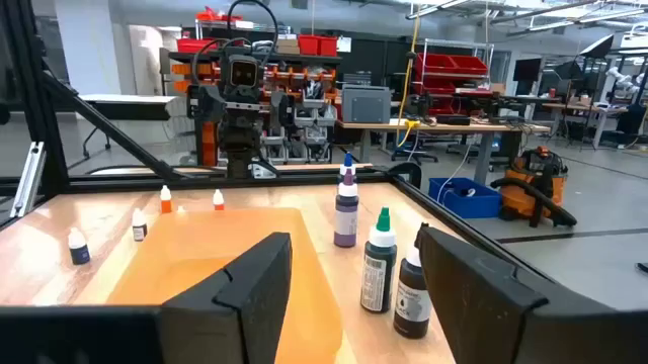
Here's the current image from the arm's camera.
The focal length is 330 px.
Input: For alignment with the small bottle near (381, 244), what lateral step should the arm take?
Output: Roughly 1.8 inches right.
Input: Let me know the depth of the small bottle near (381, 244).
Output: That's 13.3 inches.
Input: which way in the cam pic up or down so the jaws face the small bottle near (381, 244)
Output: I'd say down.
